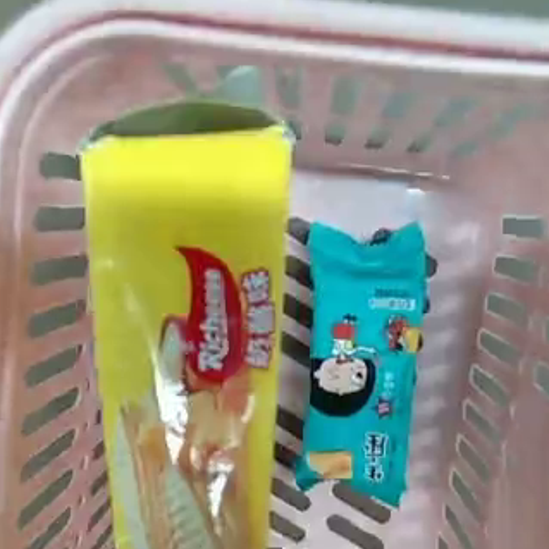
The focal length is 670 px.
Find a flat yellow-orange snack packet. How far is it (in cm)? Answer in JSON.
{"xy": [185, 444], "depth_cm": 9.9}
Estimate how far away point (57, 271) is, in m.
0.218
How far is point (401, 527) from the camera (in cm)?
34.0
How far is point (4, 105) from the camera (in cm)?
17.0
